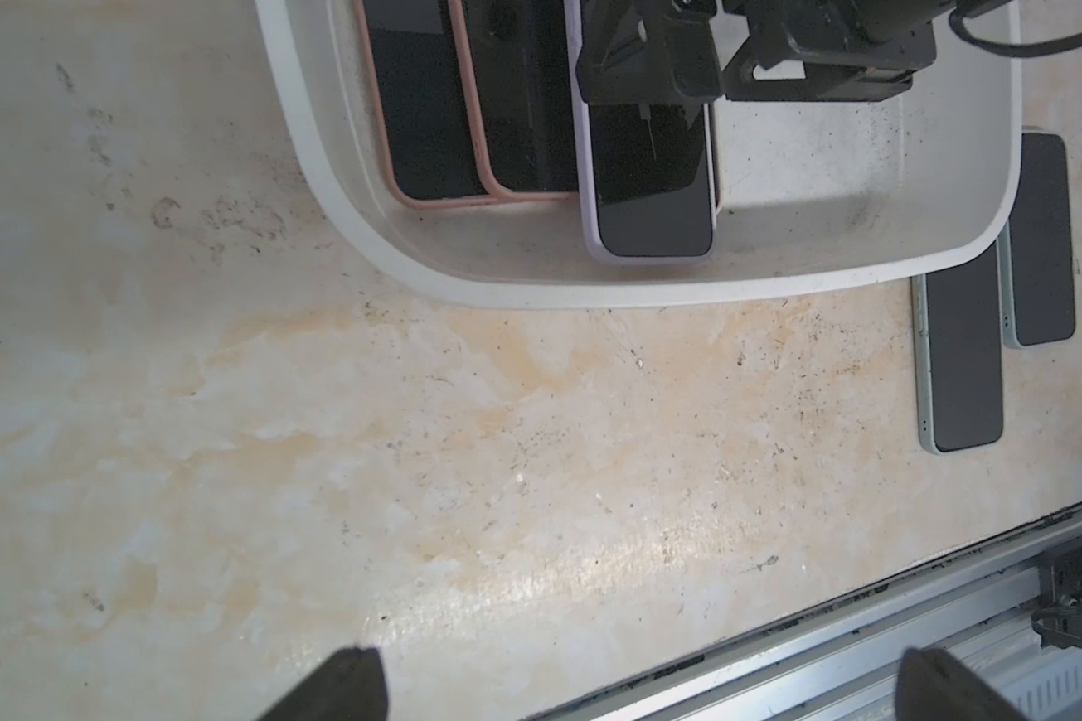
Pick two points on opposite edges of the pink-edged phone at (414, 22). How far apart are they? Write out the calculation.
Physical size ~ 4.0 cm
Edges: (360, 34), (449, 15)
Size in the image = sqrt((449 - 360)**2 + (34 - 15)**2) = 91 px
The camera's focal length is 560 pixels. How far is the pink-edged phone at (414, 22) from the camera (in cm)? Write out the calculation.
Distance = focal length * physical size / size in the image = 560 * 4.0 / 91 = 24.6 cm
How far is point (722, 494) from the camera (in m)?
0.321
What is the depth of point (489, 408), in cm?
27.3
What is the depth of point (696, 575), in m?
0.316
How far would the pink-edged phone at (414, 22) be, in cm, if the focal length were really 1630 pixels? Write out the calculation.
Distance = focal length * physical size / size in the image = 1630 * 4.0 / 91 = 71.6 cm
